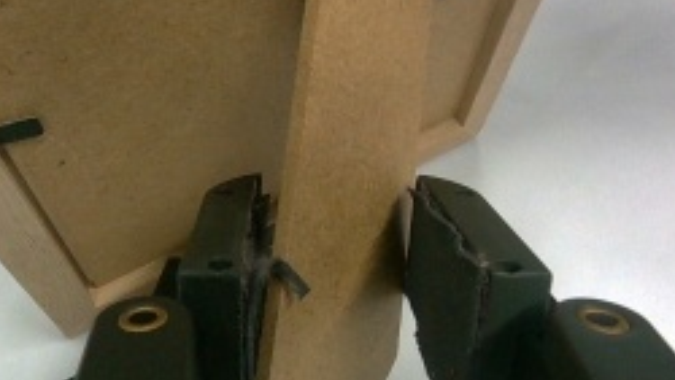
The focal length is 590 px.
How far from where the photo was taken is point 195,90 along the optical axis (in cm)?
10.1

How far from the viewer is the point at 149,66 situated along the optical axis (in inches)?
3.63

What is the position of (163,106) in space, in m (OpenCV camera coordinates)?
(-0.030, -0.015, 0.100)

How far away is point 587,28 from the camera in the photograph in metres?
0.198

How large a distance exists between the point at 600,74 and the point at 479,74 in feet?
0.194

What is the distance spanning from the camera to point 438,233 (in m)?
0.084

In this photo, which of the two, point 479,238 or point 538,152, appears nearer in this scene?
point 479,238

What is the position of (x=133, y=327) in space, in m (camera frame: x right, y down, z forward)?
(-0.023, 0.016, 0.064)

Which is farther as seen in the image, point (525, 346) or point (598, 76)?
point (598, 76)

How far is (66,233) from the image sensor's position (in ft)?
0.352

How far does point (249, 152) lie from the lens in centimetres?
12.1

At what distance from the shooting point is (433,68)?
0.143 m

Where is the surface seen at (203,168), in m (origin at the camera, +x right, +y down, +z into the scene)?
(-0.027, -0.004, 0.117)

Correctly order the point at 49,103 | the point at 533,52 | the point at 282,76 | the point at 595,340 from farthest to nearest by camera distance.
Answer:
the point at 533,52
the point at 282,76
the point at 49,103
the point at 595,340

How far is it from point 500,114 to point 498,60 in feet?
0.094

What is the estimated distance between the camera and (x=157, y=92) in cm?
9.7

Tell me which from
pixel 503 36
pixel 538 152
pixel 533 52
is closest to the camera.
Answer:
pixel 503 36

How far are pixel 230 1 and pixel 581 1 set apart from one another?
0.500ft

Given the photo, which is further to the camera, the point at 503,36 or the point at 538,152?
the point at 538,152

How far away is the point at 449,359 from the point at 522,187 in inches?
3.69

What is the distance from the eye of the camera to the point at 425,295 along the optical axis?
8.7 cm

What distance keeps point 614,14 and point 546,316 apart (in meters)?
0.166

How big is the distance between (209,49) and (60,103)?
0.084 feet
